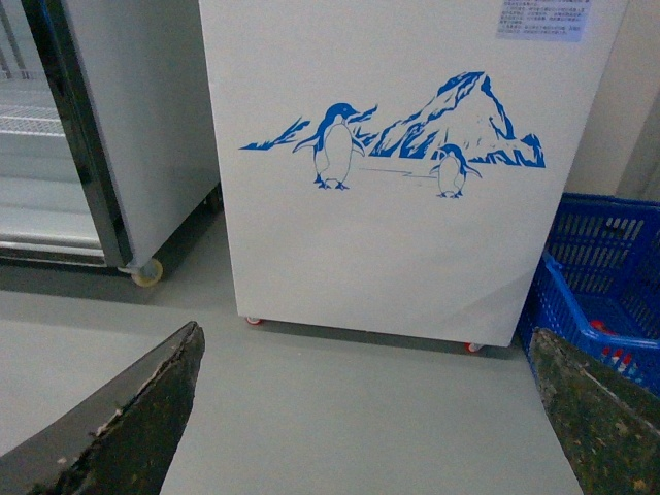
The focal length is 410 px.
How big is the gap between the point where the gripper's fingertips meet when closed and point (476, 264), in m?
0.561

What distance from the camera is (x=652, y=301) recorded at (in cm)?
83.3

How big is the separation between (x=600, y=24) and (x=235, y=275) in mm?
593

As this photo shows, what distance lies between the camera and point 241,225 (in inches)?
25.16

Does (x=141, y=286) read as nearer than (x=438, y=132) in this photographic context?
No

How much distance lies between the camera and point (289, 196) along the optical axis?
0.613 metres

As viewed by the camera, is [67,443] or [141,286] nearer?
[67,443]

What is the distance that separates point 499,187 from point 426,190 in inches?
3.88

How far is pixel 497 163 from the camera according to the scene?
54.8 cm

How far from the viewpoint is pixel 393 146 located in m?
0.558

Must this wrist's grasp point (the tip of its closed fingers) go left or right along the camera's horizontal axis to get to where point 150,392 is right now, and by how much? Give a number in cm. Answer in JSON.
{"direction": "left", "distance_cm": 4.2}

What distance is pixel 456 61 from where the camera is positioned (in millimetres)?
497

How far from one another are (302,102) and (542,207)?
36.0 centimetres

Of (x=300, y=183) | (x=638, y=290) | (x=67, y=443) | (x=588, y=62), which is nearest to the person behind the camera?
(x=67, y=443)

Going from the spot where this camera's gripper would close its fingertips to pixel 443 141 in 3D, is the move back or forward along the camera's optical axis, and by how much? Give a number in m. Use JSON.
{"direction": "forward", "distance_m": 0.443}

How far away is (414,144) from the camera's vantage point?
55.2cm

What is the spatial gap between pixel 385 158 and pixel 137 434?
0.533 meters

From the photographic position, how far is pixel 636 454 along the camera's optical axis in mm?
70

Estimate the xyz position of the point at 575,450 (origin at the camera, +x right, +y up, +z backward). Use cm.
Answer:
(5.0, -4.0, -8.3)

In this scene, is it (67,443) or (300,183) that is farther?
(300,183)

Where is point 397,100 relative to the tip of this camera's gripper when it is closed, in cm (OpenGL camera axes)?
(7.9, 21.8, -42.7)

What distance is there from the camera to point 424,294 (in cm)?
64.8

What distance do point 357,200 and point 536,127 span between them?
25.2 cm

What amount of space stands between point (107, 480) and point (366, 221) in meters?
0.561

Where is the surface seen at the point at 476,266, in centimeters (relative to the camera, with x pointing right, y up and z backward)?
(22.3, -2.0, -62.2)

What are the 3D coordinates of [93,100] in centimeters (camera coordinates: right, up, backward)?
(-36.1, 23.3, -62.3)

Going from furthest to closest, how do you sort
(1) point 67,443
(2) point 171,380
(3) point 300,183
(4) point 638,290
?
(4) point 638,290 → (3) point 300,183 → (2) point 171,380 → (1) point 67,443
